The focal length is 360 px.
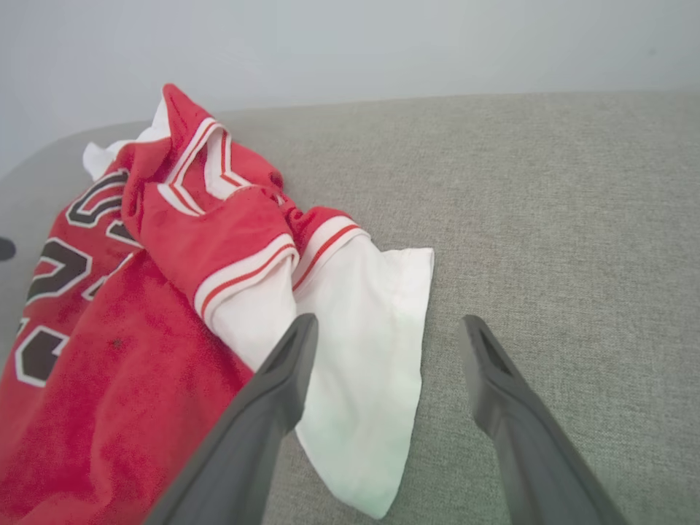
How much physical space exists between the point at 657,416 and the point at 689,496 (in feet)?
0.09

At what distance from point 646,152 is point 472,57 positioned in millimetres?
318

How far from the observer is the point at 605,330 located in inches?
6.11

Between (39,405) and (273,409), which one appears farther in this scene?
(39,405)

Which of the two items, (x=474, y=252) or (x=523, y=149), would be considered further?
(x=523, y=149)

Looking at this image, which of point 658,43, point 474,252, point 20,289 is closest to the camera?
point 474,252

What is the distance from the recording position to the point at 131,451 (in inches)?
5.55

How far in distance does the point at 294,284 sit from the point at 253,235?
1.28 inches

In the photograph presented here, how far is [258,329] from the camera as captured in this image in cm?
15.9

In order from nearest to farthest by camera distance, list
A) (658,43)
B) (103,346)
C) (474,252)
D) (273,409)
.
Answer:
1. (273,409)
2. (103,346)
3. (474,252)
4. (658,43)

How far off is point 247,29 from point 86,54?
0.28m

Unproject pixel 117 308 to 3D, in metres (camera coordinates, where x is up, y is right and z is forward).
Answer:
(-0.022, -0.112, 0.183)

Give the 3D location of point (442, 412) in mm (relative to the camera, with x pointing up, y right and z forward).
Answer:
(-66, 41, 156)

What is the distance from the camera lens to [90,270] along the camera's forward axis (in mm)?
221

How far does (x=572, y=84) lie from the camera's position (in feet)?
1.45

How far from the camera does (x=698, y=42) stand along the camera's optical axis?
0.36m

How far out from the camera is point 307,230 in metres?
0.21

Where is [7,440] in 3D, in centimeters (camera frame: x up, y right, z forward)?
(-7.1, -13.7, 15.0)

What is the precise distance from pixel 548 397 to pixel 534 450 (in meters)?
0.10

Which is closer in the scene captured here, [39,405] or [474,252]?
[39,405]

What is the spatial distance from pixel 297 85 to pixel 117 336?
0.50 m

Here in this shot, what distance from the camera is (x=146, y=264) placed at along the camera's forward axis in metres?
0.21

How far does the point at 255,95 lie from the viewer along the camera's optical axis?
60.2cm
